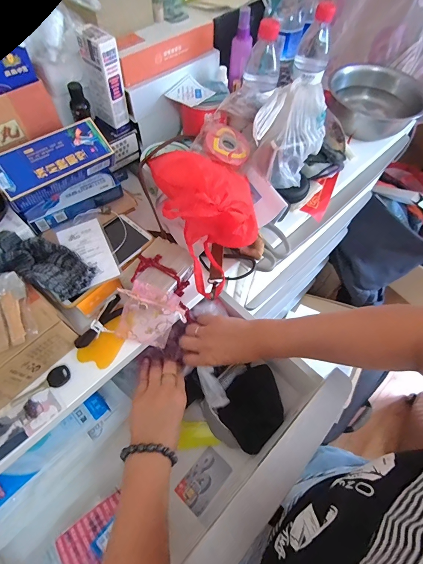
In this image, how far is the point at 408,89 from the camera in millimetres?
659

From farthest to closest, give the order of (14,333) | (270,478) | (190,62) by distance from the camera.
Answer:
(190,62) > (270,478) > (14,333)

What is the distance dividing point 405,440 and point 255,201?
1333 mm

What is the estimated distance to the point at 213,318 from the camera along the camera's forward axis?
0.468 meters

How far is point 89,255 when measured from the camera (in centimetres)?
41.6

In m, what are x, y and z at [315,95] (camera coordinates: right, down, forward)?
(0.151, -0.270, 0.434)

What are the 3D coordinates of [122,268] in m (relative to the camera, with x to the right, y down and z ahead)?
(-0.122, -0.018, 0.410)

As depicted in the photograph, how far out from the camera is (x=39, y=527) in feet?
1.471

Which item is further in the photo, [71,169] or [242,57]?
[242,57]

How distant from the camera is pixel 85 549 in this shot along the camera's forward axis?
1.366 ft

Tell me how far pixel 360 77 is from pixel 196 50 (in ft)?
1.352

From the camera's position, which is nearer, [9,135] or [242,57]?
[9,135]

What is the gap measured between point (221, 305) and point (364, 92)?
23.53 inches

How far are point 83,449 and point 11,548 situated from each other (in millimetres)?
152

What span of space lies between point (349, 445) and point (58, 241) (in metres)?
1.432

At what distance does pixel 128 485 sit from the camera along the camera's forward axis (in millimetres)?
343

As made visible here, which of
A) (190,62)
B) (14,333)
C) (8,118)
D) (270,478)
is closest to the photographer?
(14,333)

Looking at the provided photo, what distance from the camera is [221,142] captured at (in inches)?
19.79

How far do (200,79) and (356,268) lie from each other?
2.909 feet

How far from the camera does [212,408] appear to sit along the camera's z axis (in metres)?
0.479

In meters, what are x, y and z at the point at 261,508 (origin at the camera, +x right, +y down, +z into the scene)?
(0.073, 0.333, 0.440)

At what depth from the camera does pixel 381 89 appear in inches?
26.88

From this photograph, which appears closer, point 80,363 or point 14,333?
point 14,333
